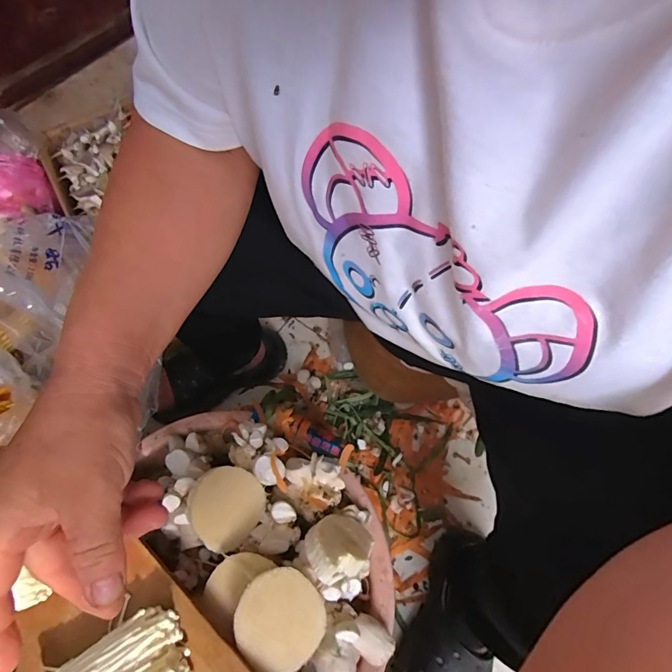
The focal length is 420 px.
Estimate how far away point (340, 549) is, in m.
0.435
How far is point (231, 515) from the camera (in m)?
0.455
